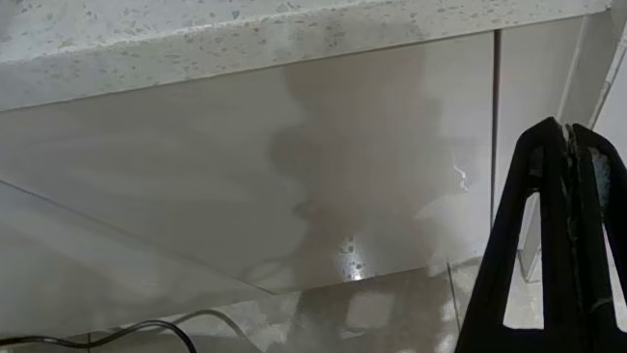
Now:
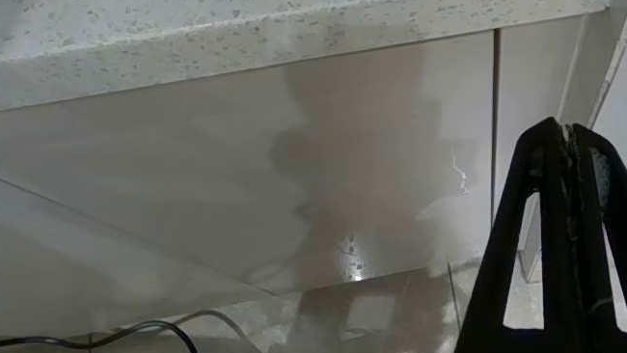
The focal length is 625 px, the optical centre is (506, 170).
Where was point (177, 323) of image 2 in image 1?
[176, 322]
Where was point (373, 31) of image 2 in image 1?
[373, 32]
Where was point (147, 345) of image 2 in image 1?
[146, 344]
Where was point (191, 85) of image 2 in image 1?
[190, 86]
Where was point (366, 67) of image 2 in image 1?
[365, 68]
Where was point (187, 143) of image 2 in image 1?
[186, 143]
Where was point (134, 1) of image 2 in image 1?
[133, 2]
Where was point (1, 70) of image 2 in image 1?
out of view
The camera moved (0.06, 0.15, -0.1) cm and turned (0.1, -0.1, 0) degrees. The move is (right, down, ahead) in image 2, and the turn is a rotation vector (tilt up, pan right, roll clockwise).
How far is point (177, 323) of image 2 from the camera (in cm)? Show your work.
Match in image 1: (176, 322)
Lens distortion: small
With the camera's turn undone = (176, 322) rotated by (-0.1, 0.1, 0) degrees = (177, 323)
Shift in x = 177 - 177 = 0 px, too small to triangulate
Estimated depth ≈ 97.6 cm
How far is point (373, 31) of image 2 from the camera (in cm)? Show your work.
Match in image 1: (373, 32)
Lens distortion: small
With the camera's turn undone = (373, 32) rotated by (-0.1, 0.1, 0) degrees = (374, 33)
Shift in y = 33 - 31 = 2 px, too small to triangulate
Estimated depth ≈ 28.7 cm
